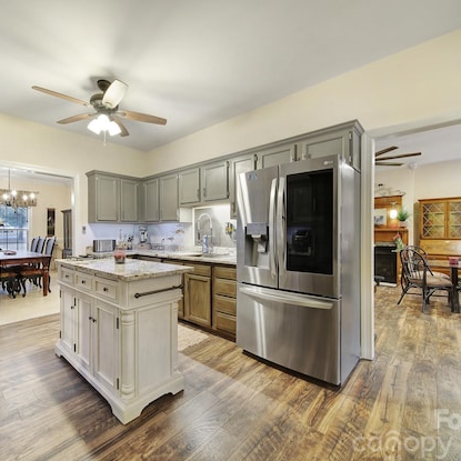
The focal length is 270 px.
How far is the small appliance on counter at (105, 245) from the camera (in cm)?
453.5
